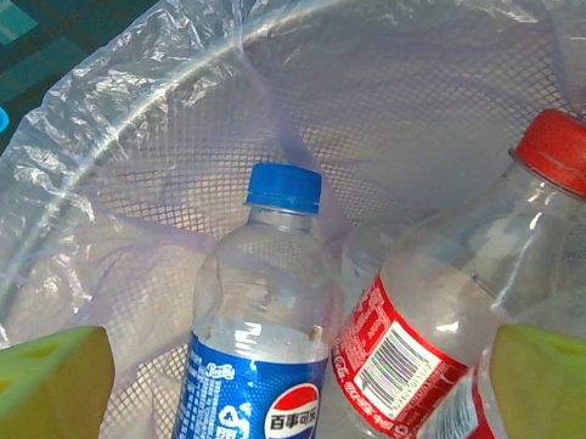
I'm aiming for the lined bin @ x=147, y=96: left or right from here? Left
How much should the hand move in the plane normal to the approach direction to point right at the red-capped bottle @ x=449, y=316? Right: 2.0 inches and down: 1.7 inches
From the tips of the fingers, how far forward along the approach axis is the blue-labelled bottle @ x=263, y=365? 2.1 inches
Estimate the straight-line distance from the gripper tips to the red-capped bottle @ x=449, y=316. 3.5 inches
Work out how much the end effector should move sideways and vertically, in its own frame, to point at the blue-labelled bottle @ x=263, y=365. Left: 0.5 inches and down: 2.5 inches
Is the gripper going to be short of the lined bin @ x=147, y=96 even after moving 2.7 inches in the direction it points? Yes
